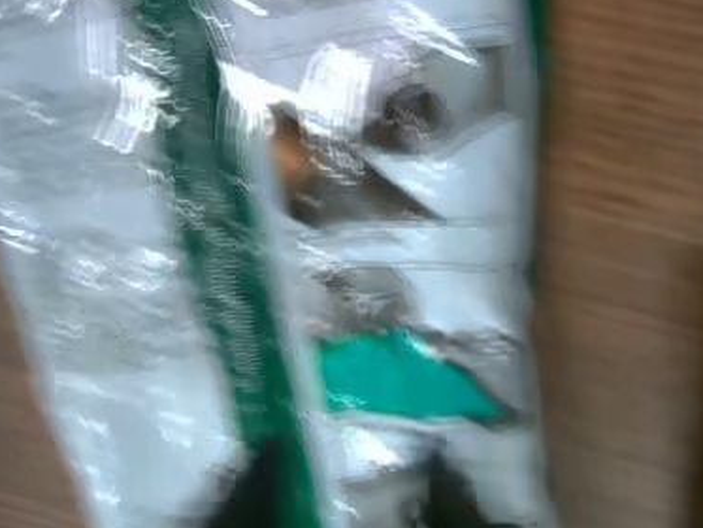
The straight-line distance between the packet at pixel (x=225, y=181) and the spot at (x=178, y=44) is 3.4 cm.
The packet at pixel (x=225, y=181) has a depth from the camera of 14.8 cm.
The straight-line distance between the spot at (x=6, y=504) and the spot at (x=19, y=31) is 14.7 cm.
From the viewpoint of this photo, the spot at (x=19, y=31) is 14.3 cm away.
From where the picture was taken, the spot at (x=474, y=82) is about 13.2 cm away.
